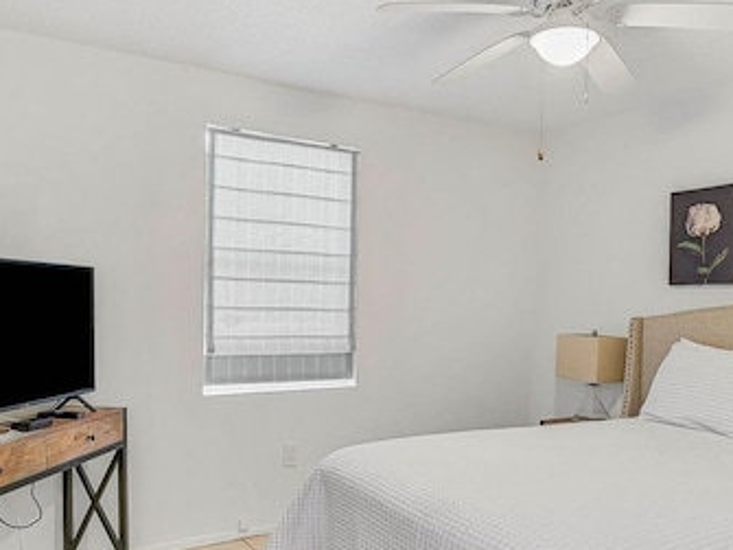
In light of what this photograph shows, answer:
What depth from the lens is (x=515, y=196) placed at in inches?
193

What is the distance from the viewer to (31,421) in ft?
9.40

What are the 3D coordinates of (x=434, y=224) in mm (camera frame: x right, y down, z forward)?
(447, -325, 4534)

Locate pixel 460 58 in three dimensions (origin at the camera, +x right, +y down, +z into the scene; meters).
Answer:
(0.47, -1.06, 3.44)

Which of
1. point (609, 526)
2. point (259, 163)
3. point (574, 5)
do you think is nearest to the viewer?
point (609, 526)

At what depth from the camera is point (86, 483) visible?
324 cm

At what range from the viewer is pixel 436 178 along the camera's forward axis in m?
4.54

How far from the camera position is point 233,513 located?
3.78m

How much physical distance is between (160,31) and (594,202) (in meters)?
2.86

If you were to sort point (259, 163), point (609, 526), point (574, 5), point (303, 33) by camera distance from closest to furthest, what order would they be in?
point (609, 526) < point (574, 5) < point (303, 33) < point (259, 163)

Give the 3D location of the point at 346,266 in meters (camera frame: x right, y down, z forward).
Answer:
(-0.12, -0.05, 4.24)

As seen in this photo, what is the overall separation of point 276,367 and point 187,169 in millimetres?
1213

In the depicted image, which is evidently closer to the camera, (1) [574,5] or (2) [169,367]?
(1) [574,5]

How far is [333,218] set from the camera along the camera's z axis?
4.19 metres

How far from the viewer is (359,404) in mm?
4237

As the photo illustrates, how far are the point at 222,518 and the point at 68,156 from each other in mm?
2033

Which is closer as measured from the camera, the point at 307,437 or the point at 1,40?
the point at 1,40

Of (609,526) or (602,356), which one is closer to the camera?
(609,526)

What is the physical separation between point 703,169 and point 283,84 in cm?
242

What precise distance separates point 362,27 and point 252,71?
0.88 metres

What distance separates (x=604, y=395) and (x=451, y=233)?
1.45 m

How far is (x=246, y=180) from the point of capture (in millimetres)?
3907

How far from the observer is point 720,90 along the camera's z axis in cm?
379
